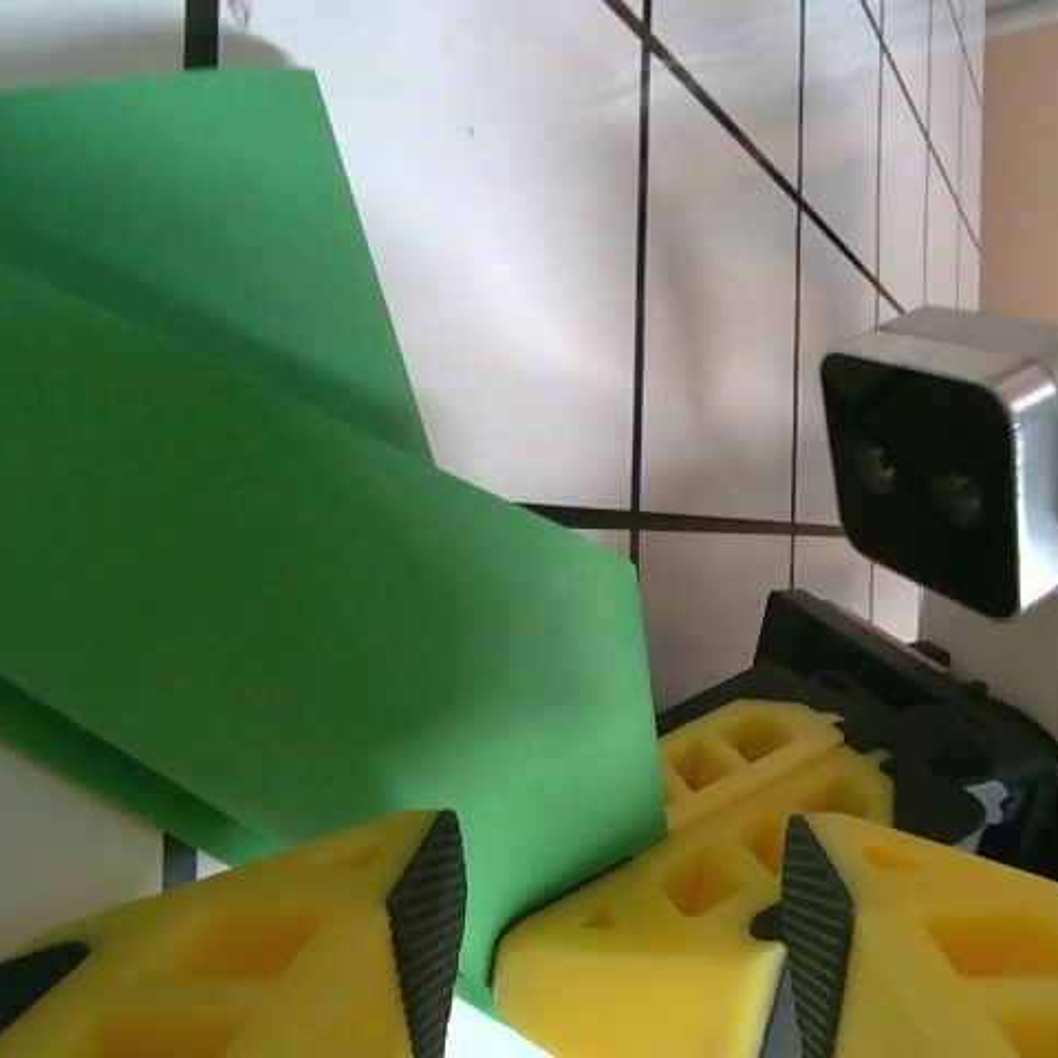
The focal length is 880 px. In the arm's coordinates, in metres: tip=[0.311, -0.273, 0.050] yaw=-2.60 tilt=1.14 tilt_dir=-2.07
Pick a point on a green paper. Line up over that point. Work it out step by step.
Green paper: at (322, 633)
Going straight down, the gripper lands at: (441, 817)
Gap right in the image ~ -0.017 m
Gap up in the image ~ 0.023 m
Image right, in the arm's axes = (cos(yaw), sin(yaw)) = (cos(-2.60), sin(-2.60)) = (-0.857, -0.516)
Image up, in the arm's axes = (-sin(yaw), cos(yaw)) = (0.516, -0.857)
Move = gap right * image right + gap up * image up = -0.017 * (-0.857, -0.516) + 0.023 * (0.516, -0.857) = (0.026, -0.011) m
New position = tip + move = (0.311, -0.273) + (0.026, -0.011) = (0.337, -0.284) m
Distance to move = sqrt(0.026**2 + (-0.011)**2) = 0.028 m
Already lined up (within 0.02 m)? 0.028 >= 0.02, so no
